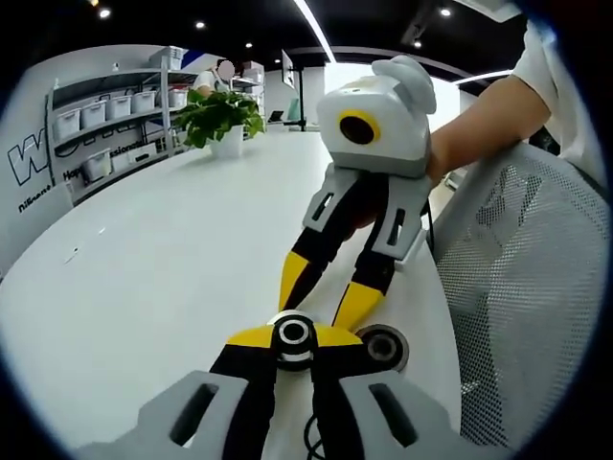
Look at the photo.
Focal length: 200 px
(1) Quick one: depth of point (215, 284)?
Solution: around 18.4 centimetres
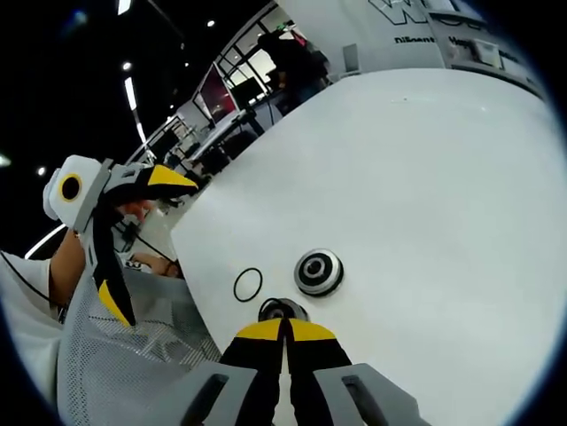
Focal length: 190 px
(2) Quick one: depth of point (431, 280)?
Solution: around 11.0 centimetres
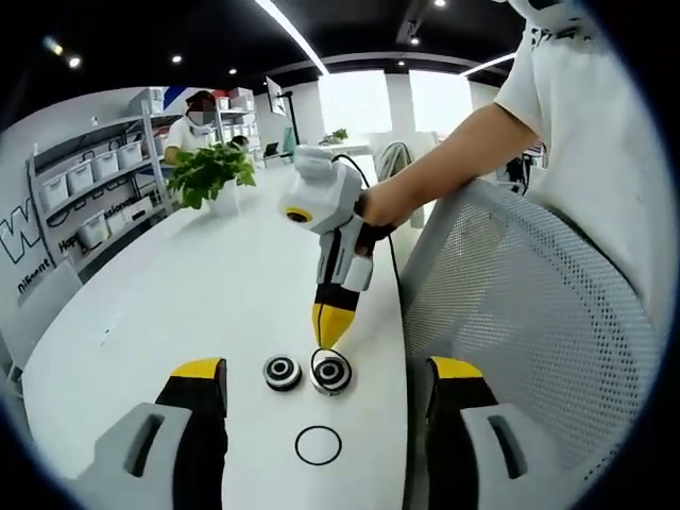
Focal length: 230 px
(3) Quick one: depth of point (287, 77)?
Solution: around 420.0 centimetres
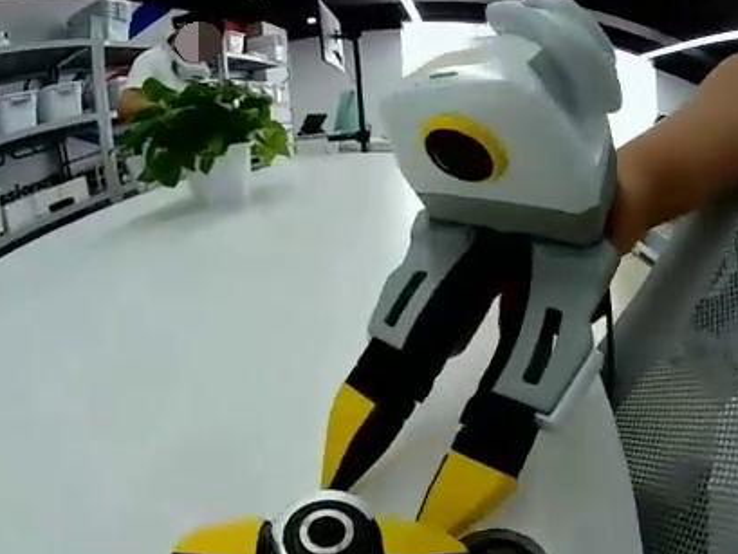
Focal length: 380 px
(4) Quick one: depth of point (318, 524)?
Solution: around 11.4 centimetres
